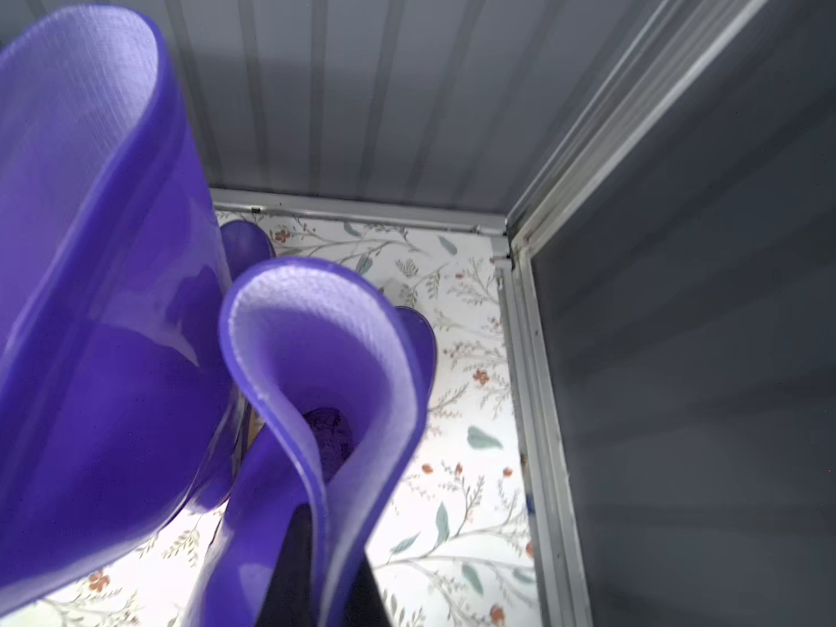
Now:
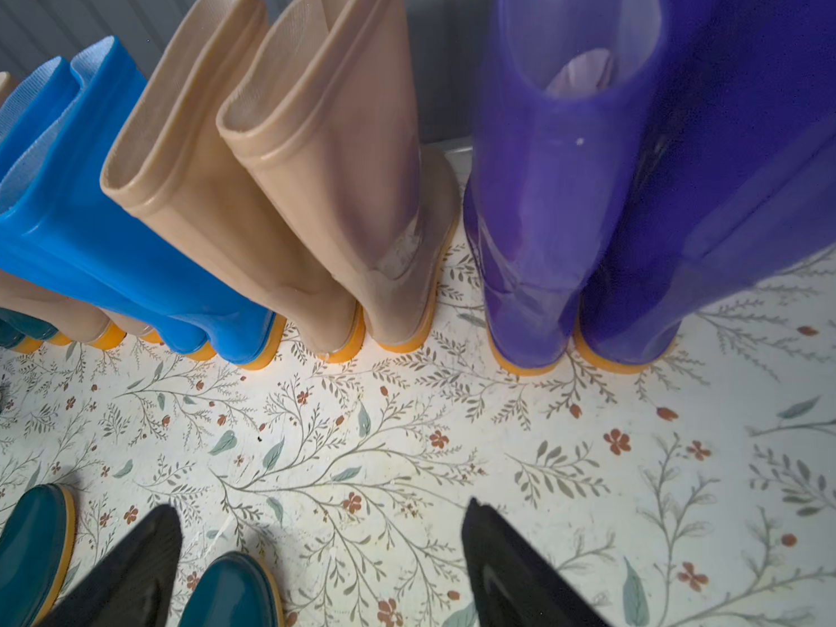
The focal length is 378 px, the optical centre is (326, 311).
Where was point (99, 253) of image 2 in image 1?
out of view
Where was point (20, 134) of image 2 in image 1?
out of view
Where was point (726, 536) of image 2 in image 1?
out of view
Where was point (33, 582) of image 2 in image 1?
out of view
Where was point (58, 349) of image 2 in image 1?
out of view
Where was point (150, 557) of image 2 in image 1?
on the gripper
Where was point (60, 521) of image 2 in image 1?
out of view
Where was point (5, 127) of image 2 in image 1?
out of view
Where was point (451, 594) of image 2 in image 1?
out of view
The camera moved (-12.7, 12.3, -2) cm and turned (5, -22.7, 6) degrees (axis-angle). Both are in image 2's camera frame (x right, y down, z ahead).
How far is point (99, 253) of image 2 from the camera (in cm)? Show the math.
In image 1: out of view, so can't triangulate
Depth ≈ 23.4 cm
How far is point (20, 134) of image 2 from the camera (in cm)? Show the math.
In image 1: out of view, so can't triangulate
Depth ≈ 26.2 cm
